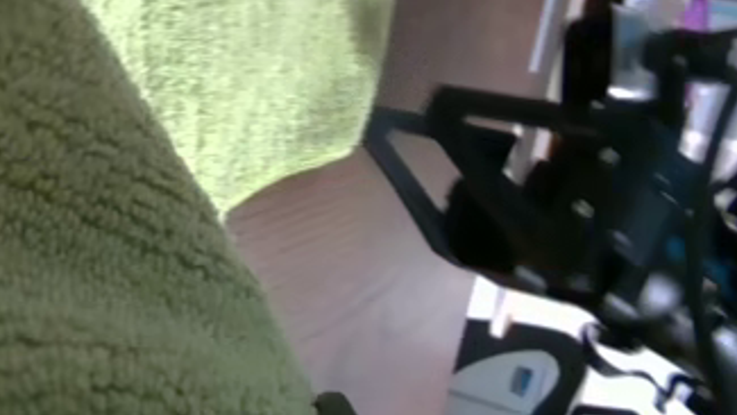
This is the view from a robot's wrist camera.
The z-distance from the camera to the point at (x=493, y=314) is 121.0 centimeters.
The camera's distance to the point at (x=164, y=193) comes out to 9.3 centimeters.
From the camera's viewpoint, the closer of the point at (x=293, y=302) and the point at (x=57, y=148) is the point at (x=57, y=148).
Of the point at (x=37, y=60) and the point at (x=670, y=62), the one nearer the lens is the point at (x=37, y=60).
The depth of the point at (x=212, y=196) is 21.8 centimeters.
